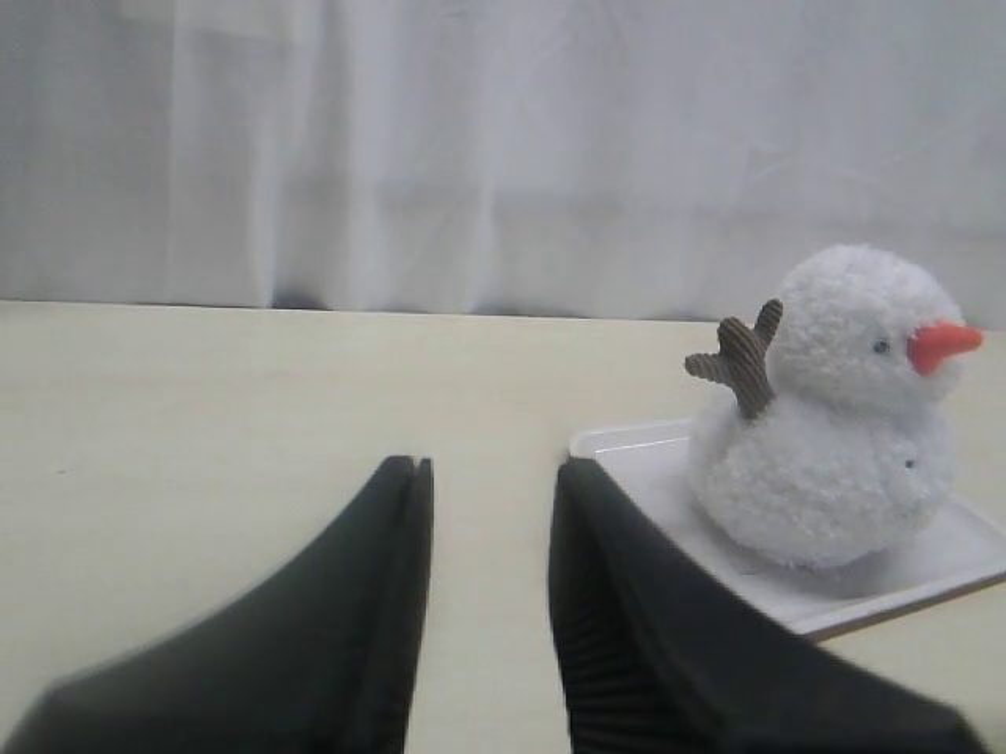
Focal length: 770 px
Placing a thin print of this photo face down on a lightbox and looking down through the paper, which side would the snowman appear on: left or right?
left
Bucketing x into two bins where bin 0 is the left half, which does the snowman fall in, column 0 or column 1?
column 1
